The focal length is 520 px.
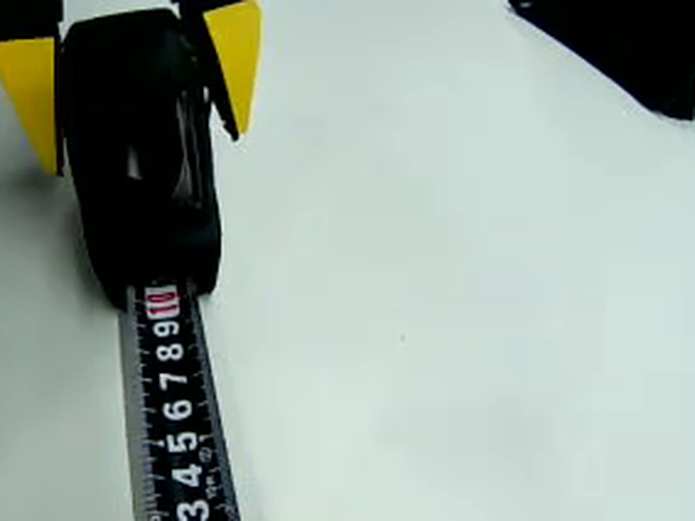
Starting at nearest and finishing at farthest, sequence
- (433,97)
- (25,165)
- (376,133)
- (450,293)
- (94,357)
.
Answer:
(94,357) → (450,293) → (25,165) → (376,133) → (433,97)

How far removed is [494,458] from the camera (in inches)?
5.92

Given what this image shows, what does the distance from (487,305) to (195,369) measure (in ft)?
0.365

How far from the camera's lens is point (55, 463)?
12.3cm

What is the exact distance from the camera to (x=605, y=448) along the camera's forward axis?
159mm

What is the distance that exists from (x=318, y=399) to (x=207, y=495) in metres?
0.048

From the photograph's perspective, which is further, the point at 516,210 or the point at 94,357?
the point at 516,210

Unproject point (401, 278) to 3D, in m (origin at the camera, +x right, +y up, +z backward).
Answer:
(0.021, -0.007, -0.197)

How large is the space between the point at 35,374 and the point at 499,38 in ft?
1.448

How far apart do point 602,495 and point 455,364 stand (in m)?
0.070

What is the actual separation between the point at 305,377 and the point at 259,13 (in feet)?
0.392

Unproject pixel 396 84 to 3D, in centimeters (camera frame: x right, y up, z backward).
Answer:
(3.5, 10.9, -31.7)

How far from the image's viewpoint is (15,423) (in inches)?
5.05

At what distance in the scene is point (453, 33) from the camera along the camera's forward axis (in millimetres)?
413

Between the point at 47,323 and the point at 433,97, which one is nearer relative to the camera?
the point at 47,323

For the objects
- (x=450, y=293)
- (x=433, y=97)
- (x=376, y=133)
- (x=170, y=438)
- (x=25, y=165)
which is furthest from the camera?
(x=433, y=97)

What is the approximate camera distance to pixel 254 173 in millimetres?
230

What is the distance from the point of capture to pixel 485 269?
0.208m

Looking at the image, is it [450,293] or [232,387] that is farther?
[450,293]

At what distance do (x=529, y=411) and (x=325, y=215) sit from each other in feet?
0.364

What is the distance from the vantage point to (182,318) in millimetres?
154

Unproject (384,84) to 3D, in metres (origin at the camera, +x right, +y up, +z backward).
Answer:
(0.027, 0.108, -0.314)

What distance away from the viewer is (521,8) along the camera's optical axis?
0.500 m
